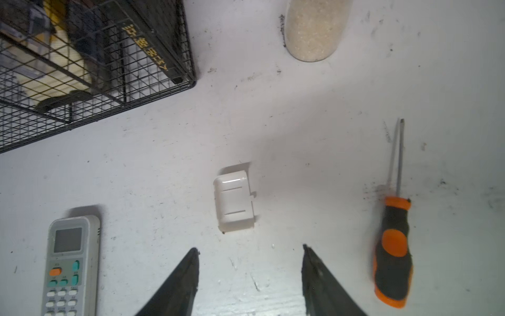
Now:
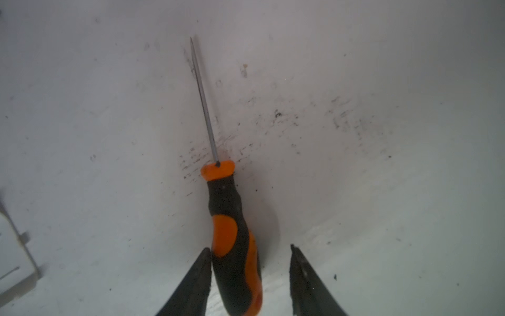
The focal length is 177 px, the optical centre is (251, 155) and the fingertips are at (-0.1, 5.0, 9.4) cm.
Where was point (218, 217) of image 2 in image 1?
[395, 232]
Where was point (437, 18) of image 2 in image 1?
out of view
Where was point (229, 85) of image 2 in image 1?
[410, 152]
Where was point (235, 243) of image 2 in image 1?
[406, 253]
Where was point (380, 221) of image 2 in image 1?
out of view
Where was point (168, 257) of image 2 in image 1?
[338, 244]
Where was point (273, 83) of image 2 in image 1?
[443, 161]
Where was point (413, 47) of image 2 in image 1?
out of view
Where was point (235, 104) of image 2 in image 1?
[412, 165]
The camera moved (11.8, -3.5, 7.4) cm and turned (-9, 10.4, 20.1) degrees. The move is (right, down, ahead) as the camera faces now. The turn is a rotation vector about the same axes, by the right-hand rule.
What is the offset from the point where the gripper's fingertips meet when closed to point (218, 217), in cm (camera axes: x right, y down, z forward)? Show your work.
Same point in image 1: (395, 232)
Lens distortion: small
Corrected for the turn = (395, 232) rotated by (9, -10.4, -20.1) degrees = (355, 154)
Disparity in x = 355 - 218 = 137 px
Pixels from centre = 355 - 251 = 104 px
Depth = (focal length * move right - pixels from centre * move ahead) / disparity = (177 * 11.8 - 104 * 7.4) / 137 = (2088.6 - 769.6) / 137 = 1319 / 137 = 9.6 cm
Right of the camera ~ -1.8 cm
Down from the camera ~ 3.2 cm
Offset = (right, down, depth) - fingertips = (-1.8, 3.2, 9.6) - (-0.1, 5.0, 9.4) = (-1.7, -1.8, 0.2) cm
Between the fingers? maybe
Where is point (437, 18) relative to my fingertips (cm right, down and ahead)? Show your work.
Same point in image 1: out of view, so can't triangulate
Depth by eye ~ 11.1 cm
Right of the camera ~ 11.7 cm
Down from the camera ~ -8.1 cm
Offset = (right, down, depth) - fingertips = (11.7, -8.1, 11.1) - (-0.1, 5.0, 9.4) = (11.8, -13.1, 1.7) cm
Between the fingers? no
